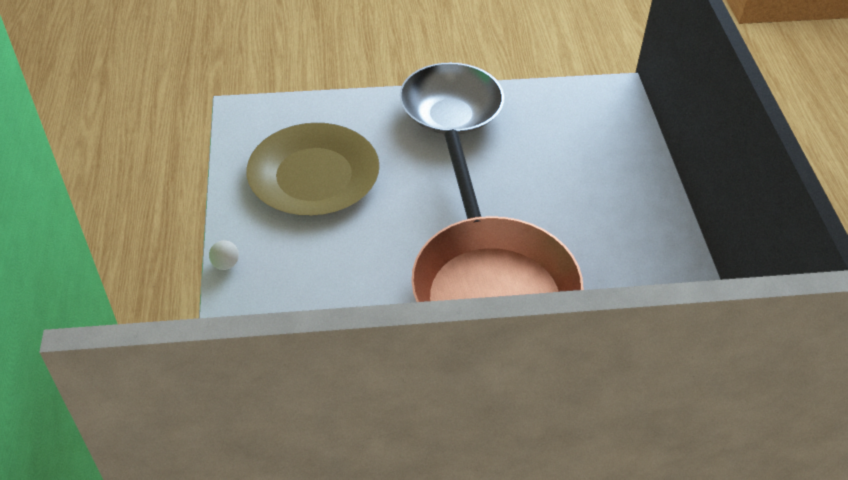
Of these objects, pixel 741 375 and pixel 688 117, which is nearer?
pixel 741 375

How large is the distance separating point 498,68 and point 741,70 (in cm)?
187.6

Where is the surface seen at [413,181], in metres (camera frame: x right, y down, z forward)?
(-0.017, -0.093, 1.516)

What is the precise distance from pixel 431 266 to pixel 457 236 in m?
0.063

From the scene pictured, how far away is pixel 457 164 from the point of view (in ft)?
4.773

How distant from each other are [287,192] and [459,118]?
328 millimetres

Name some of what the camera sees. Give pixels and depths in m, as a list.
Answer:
- plate (312, 168): 1.526 m
- ball (223, 255): 1.359 m

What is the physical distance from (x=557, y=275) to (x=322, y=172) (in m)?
0.416

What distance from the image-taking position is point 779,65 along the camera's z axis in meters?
3.142

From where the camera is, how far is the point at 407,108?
1.591 m

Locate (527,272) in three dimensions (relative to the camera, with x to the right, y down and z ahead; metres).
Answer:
(0.151, 0.048, 1.390)

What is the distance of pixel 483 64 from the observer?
10.238 ft

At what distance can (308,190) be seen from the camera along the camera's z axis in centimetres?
149.4

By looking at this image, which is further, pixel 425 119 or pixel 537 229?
pixel 425 119

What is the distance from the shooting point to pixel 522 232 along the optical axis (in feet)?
4.606

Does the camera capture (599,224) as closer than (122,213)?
Yes

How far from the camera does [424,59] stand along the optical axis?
3.133 metres

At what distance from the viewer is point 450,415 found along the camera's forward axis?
0.805 meters
